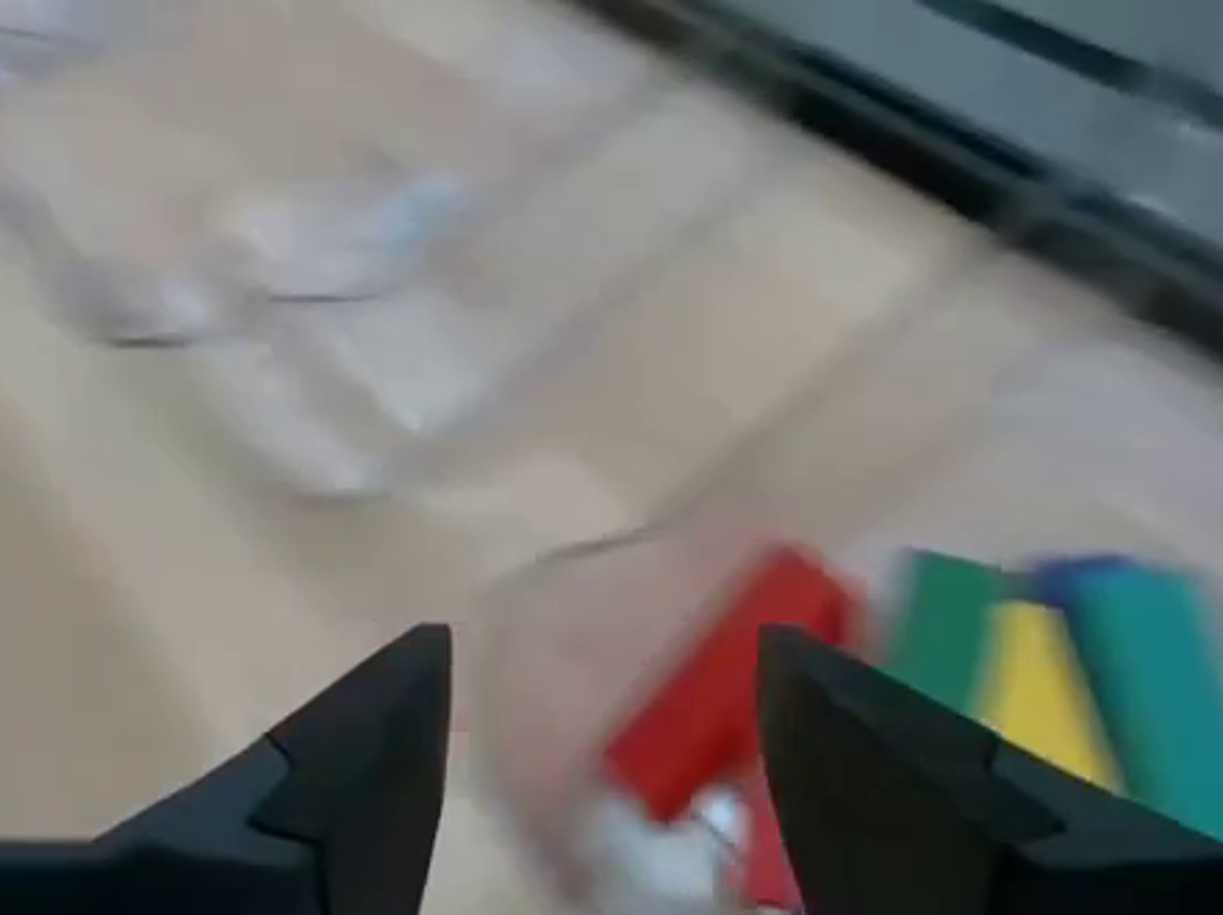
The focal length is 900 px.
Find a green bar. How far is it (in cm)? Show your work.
Location: (952, 591)
Endpoints: (896, 614), (986, 642)
Apparent size = √((986 - 896)² + (642 - 614)²) = 94 px
True size ≈ 2.2 cm
Depth = focal length · true size / apparent size = 900 · 2.2 / 94 = 21.1 cm
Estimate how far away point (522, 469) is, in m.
0.298
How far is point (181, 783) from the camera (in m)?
0.270
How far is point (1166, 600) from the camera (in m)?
0.219
